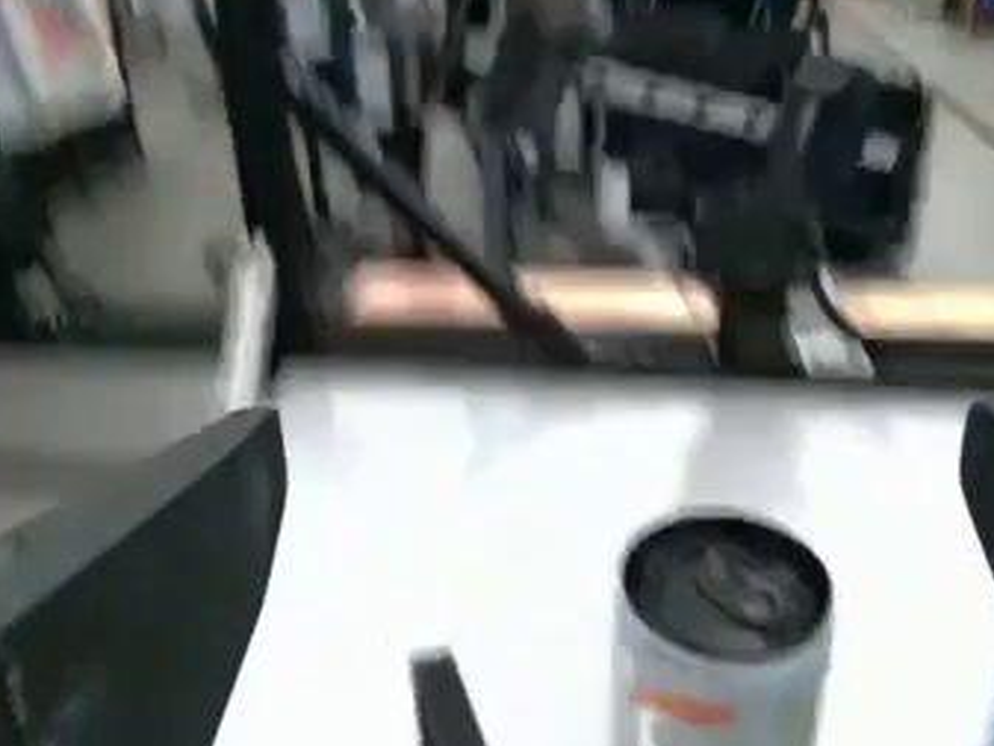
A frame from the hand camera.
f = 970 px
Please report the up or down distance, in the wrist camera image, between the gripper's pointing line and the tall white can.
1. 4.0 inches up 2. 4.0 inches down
2.
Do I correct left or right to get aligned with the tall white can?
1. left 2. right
2.
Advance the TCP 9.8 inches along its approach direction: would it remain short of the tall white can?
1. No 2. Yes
1.
